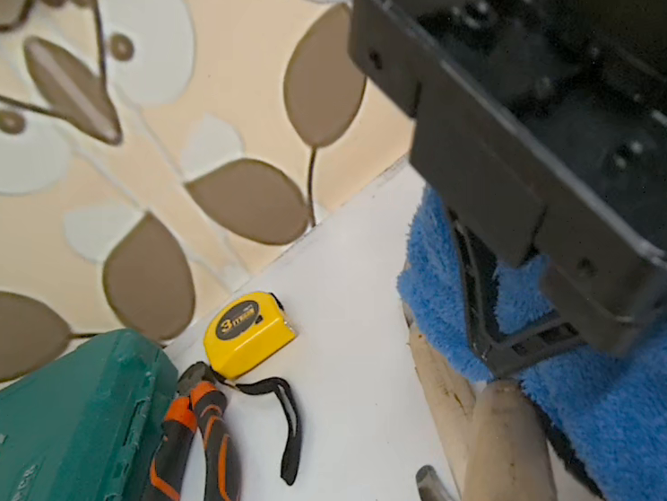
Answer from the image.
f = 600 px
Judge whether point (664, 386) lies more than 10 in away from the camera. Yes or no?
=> No
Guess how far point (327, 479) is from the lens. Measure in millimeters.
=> 332 mm
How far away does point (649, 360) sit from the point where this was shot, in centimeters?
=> 12 cm
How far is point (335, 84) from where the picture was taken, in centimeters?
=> 58 cm
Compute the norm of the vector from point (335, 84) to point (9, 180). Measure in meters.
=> 0.25 m
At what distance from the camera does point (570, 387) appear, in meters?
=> 0.14 m
